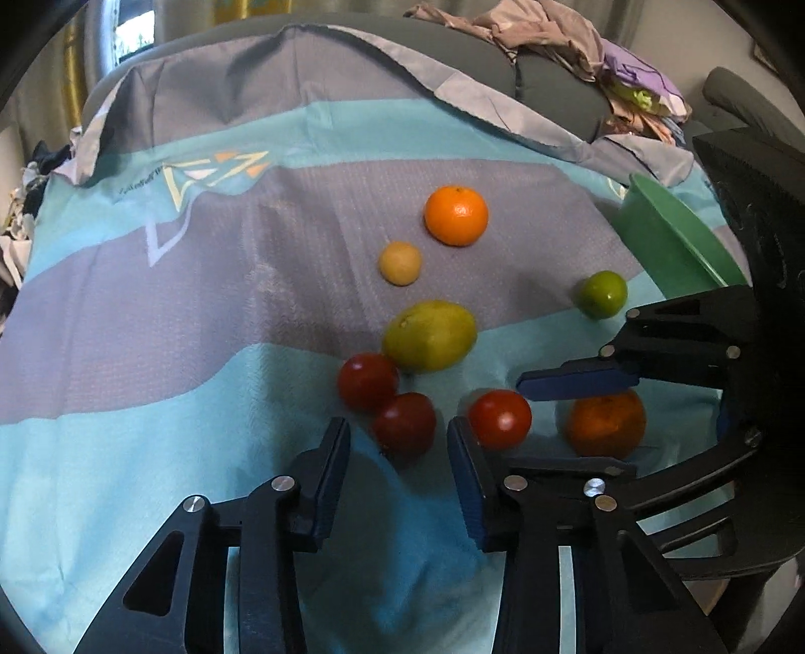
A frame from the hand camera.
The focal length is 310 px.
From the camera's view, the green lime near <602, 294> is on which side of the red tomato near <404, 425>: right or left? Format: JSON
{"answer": "right"}
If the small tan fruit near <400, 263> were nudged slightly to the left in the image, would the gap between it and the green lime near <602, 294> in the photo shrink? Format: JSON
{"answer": "no"}
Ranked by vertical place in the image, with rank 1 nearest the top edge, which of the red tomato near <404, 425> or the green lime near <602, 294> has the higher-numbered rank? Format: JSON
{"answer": "the red tomato"}
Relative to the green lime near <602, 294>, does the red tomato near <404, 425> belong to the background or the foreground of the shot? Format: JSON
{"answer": "the foreground"}
